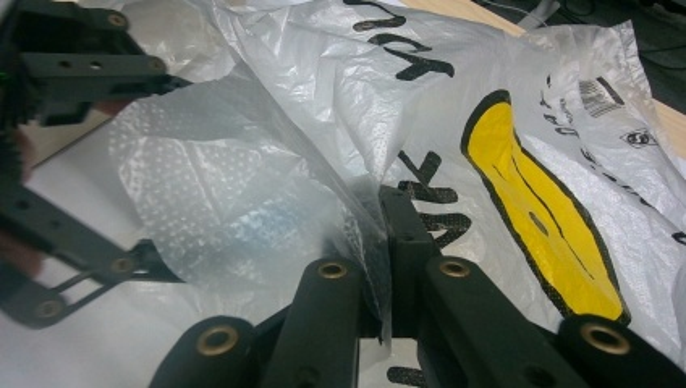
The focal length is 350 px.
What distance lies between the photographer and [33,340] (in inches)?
8.17

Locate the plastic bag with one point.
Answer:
[324,97]

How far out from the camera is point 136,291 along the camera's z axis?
22.5 cm

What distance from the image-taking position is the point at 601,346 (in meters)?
0.054

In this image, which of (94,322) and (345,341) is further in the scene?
(94,322)

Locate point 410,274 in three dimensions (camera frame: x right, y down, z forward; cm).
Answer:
(1.6, 1.8, 8.1)

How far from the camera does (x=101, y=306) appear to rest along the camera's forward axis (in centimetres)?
21.9

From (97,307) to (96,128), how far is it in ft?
0.483

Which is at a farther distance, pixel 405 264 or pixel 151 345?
pixel 151 345

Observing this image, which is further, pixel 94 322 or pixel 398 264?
pixel 94 322

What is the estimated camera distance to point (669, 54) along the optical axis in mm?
1383

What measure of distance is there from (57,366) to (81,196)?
0.372ft

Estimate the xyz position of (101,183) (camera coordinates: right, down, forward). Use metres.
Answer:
(-0.179, -0.008, 0.260)

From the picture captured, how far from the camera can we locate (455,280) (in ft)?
0.229

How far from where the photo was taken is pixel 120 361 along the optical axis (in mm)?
206

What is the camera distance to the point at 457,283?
0.069 meters

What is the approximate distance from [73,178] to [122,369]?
0.478ft
